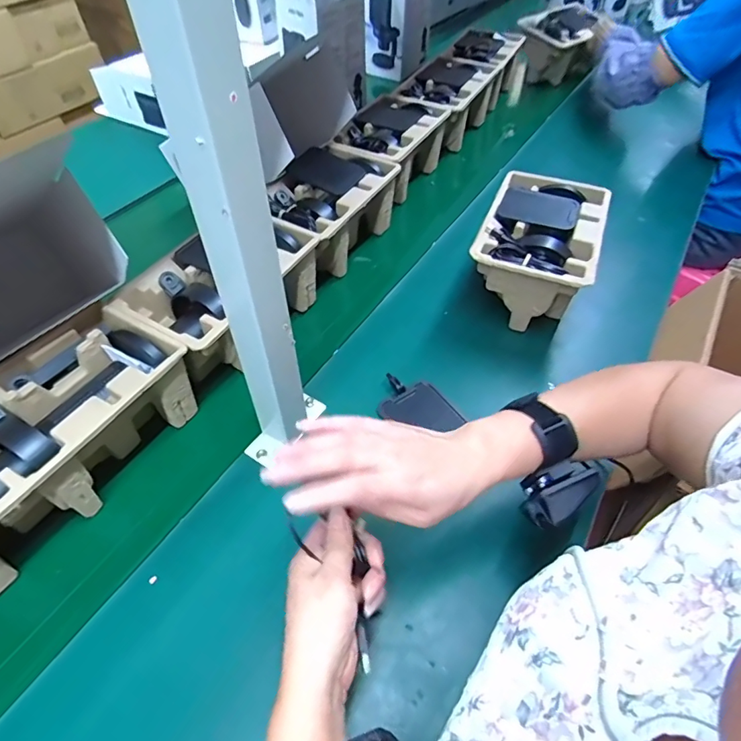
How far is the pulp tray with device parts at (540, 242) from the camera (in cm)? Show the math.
Endpoints: (549, 177), (519, 332)
True span ≈ 21.4 cm
Apparent span = √((549 - 519)² + (332 - 177)²) = 158 px
Focal length ≈ 480 px
Distance from the camera = focal length · true span / apparent span = 480 · 21.4 / 158 = 65.0 cm
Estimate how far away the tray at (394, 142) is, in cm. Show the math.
Endpoints: (336, 148), (449, 110)
True span ≈ 21.5 cm
Apparent span = √((449 - 336)² + (148 - 110)²) = 119 px
Distance from the camera = focal length · true span / apparent span = 480 · 21.5 / 119 = 86.7 cm
